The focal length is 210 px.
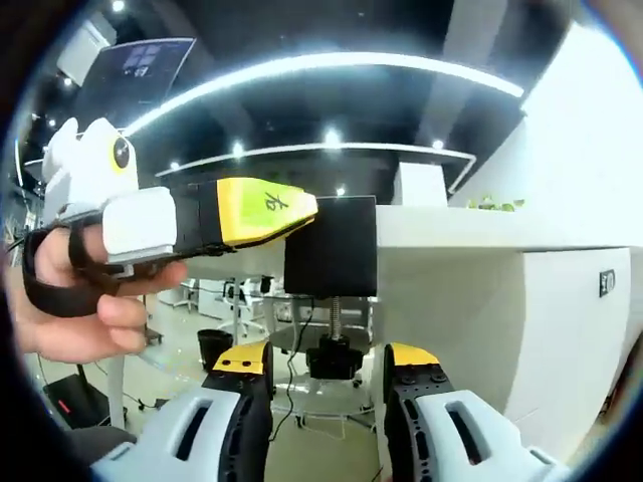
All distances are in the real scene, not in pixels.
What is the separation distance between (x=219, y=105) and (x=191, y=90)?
0.668 metres

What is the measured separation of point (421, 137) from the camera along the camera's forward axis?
9.343 feet

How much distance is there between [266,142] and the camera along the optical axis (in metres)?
3.092

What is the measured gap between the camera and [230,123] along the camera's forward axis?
2.576 metres

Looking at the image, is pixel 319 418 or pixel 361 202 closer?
pixel 361 202

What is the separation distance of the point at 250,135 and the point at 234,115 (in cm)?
47.6

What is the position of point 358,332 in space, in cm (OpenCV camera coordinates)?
(14.5, 48.9, 107.1)

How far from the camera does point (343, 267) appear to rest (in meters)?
0.107

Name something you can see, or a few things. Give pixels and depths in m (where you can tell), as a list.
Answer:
- black knob (332, 358)
- black fixture (332, 246): 0.110 m
- white desk (452, 226): 0.109 m

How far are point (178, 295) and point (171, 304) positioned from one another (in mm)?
218

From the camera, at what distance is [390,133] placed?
2.863 m

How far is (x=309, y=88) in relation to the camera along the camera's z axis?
2.127 metres

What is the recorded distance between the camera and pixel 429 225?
0.110m

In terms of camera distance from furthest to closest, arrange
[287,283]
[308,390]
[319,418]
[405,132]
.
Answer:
[405,132] > [308,390] > [319,418] > [287,283]

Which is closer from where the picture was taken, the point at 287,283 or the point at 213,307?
the point at 287,283

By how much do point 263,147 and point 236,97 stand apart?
1.123m

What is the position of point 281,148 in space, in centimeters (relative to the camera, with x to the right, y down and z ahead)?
(-81.8, -156.1, 319.3)

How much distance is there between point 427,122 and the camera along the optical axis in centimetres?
252.3
